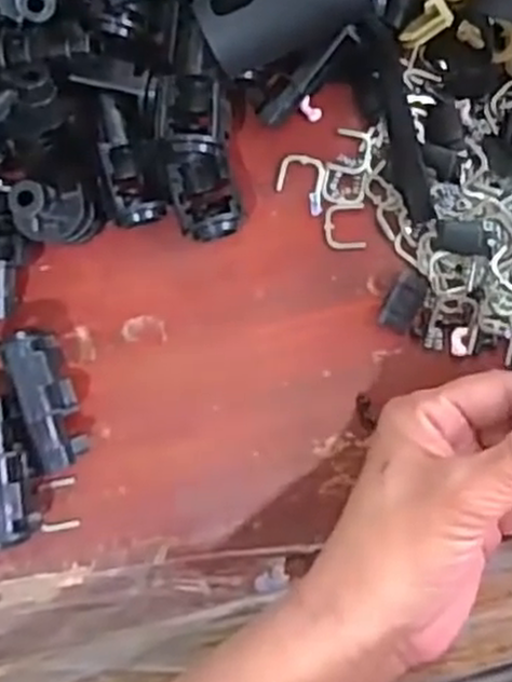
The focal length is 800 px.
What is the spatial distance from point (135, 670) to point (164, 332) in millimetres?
122

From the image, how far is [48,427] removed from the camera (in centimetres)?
33.1

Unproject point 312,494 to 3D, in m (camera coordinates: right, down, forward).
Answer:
(0.025, 0.059, 0.340)

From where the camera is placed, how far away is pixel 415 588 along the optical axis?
10.62 inches

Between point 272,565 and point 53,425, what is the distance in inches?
3.98

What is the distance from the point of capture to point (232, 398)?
0.34 meters

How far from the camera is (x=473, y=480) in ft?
0.87

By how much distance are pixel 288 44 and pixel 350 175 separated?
66 millimetres

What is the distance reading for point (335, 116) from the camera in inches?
12.92

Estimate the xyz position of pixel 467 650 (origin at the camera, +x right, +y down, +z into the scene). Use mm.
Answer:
(81, 114, 321)

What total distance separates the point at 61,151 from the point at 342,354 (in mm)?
138

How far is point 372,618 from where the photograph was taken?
0.27m

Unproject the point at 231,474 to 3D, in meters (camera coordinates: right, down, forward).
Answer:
(-0.007, 0.050, 0.343)

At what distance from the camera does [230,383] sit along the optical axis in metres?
0.34

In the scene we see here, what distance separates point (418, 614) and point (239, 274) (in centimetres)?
14.5

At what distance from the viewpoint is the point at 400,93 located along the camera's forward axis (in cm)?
31.0

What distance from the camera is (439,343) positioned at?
1.071 feet
